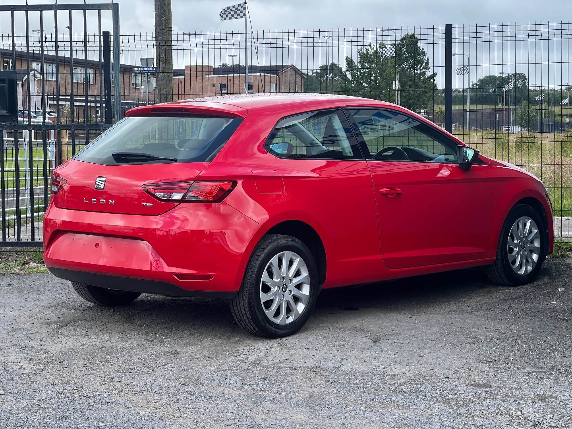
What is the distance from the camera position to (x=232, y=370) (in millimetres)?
4559

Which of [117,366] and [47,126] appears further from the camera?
[47,126]

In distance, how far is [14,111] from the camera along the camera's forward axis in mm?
8773

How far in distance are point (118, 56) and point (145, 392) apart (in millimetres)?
5828

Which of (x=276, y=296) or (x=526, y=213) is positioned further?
(x=526, y=213)

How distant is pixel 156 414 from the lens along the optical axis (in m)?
3.83

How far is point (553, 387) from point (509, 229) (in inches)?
115

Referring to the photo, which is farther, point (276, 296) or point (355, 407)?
point (276, 296)

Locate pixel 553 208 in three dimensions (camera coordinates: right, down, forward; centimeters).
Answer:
(310, -7, 889)

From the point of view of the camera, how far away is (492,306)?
6301 mm

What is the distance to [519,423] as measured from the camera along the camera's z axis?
3.68m

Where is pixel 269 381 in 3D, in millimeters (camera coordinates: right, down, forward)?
(-95, 947, 4332)

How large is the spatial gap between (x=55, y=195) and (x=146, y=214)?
3.01ft

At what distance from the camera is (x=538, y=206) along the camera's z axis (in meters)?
7.33

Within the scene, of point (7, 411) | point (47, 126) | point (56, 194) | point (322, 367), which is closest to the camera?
point (7, 411)

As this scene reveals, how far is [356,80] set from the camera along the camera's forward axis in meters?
9.48

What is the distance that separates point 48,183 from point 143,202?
25.5ft

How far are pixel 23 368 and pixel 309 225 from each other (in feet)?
6.79

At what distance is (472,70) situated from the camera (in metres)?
9.38

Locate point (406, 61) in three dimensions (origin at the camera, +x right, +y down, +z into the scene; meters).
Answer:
(1.49, -1.89, 9.48)

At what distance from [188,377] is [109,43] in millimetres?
6035

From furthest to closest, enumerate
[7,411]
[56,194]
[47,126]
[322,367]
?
1. [47,126]
2. [56,194]
3. [322,367]
4. [7,411]

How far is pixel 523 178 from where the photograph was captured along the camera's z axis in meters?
7.06
